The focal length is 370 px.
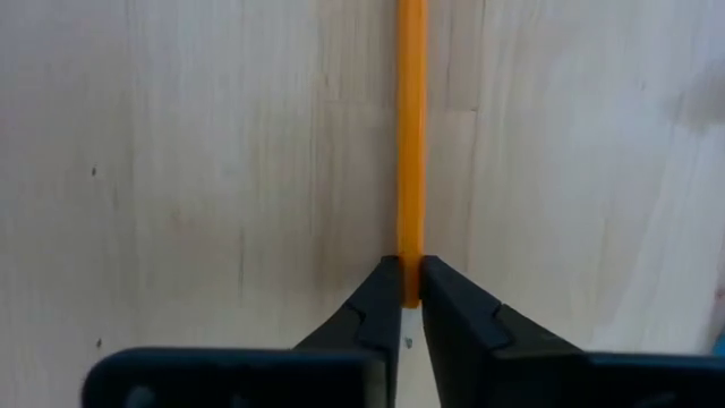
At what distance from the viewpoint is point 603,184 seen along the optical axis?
4.36 inches

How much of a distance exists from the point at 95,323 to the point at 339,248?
0.215 feet

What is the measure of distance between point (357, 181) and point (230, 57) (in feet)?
0.142

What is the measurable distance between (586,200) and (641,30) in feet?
0.166

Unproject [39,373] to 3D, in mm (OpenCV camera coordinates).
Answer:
(-84, 43, 94)

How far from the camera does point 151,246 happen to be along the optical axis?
9.3 centimetres

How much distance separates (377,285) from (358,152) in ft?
0.114

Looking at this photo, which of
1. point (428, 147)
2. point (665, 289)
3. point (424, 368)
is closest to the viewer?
point (424, 368)

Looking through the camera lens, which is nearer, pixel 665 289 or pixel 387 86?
pixel 387 86

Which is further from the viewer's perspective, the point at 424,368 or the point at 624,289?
the point at 624,289

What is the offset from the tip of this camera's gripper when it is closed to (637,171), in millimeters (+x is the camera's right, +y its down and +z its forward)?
(74, -30, 2)

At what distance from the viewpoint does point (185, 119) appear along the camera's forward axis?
0.089 m

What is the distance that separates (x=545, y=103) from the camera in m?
0.103

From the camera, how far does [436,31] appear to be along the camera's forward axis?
0.095 meters

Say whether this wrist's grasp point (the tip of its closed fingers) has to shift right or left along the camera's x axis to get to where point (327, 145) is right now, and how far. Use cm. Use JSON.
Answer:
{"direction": "left", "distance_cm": 2.0}

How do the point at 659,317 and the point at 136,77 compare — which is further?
the point at 659,317

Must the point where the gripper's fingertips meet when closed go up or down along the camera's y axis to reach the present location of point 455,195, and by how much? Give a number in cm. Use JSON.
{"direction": "up", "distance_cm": 2.3}

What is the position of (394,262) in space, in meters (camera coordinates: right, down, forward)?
(0.008, 0.014, 0.097)

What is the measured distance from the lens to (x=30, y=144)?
0.276 ft

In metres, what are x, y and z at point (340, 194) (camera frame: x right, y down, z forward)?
(-0.007, -0.004, 0.097)

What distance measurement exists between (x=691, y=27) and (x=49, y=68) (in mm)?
170

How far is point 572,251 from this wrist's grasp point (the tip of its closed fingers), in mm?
55

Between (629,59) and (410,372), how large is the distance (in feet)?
0.366

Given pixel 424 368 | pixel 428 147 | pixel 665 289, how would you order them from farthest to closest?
pixel 665 289 → pixel 428 147 → pixel 424 368

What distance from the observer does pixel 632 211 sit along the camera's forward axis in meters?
0.114

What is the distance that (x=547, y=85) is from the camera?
0.336 ft

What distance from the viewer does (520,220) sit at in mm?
108
